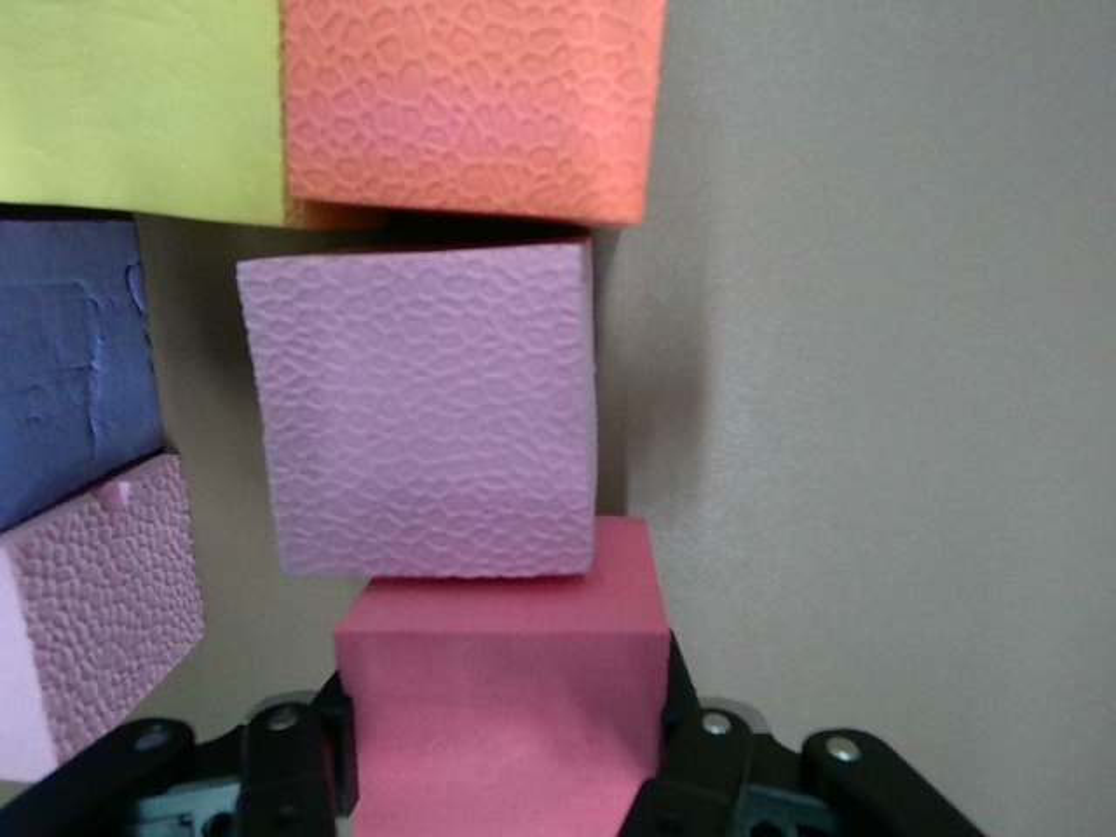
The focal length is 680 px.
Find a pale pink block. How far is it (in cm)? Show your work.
Location: (419, 410)
Endpoints: (412, 251), (429, 575)
Apparent size = sqrt((429 - 412)^2 + (575 - 251)^2) = 324 px
Physical size ≈ 6.0 cm
Distance = focal length * physical size / apparent size = 680 * 6.0 / 324 = 12.6 cm
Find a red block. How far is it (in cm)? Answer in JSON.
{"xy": [506, 689], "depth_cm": 12.2}
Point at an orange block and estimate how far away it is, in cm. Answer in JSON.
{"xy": [471, 105], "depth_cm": 10.6}
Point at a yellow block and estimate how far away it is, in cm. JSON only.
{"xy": [140, 105], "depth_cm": 11.1}
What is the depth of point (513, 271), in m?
0.11
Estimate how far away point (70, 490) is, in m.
0.16
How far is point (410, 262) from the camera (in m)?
0.11
